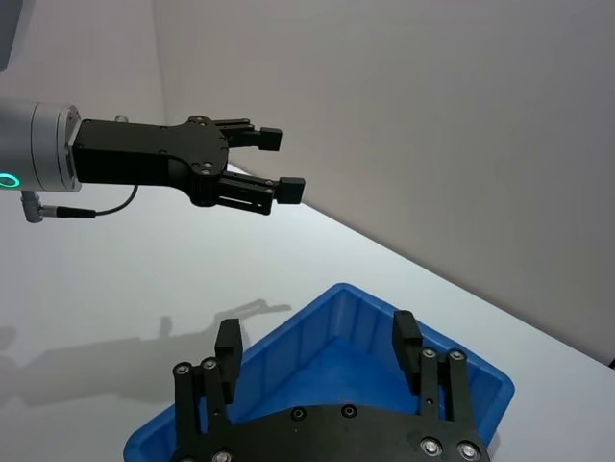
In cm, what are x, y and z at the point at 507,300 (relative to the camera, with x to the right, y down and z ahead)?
(25.7, 8.8, 47.6)

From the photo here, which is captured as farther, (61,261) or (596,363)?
(61,261)

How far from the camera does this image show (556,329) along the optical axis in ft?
1.455

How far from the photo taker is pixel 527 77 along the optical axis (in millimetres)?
382

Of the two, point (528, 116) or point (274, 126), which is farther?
point (274, 126)

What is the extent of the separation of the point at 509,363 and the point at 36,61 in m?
0.882

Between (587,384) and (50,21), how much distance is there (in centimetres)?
95.4

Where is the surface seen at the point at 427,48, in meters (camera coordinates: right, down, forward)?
(0.143, -0.215, 0.443)

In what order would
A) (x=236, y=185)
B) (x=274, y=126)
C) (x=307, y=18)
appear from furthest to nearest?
(x=274, y=126) → (x=307, y=18) → (x=236, y=185)

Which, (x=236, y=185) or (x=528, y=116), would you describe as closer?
(x=236, y=185)

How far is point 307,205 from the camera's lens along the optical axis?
67.9 cm

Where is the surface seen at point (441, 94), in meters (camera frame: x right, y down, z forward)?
(0.163, -0.163, 0.450)

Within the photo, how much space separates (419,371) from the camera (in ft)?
0.476

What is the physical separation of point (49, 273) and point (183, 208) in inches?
8.60

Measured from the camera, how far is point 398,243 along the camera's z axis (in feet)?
1.874

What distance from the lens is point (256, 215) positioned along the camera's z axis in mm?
634

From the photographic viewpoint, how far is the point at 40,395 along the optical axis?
346mm

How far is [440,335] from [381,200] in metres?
0.268

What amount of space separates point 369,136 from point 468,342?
11.86 inches

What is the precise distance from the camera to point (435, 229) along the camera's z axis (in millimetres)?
517

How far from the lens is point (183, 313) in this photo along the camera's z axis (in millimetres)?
441

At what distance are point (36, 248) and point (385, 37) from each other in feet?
1.810

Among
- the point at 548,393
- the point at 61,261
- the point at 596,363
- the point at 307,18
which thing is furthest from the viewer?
the point at 307,18
